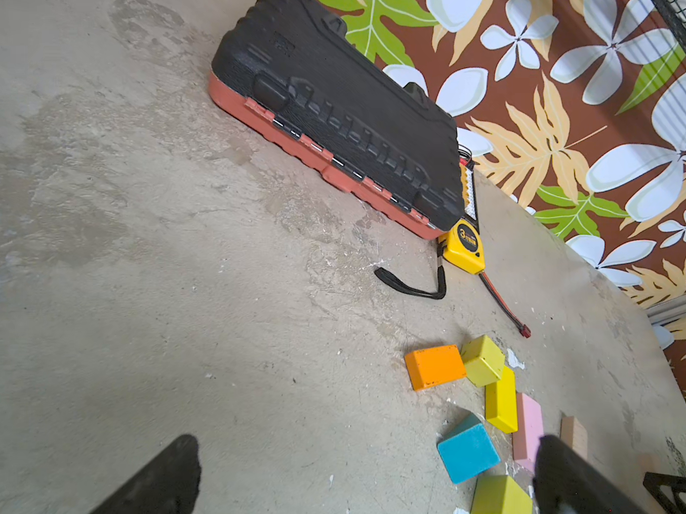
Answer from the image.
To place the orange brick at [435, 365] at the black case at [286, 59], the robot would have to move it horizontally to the left in the image.
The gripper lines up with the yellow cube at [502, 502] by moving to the right.
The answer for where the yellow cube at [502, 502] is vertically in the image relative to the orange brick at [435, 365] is down.
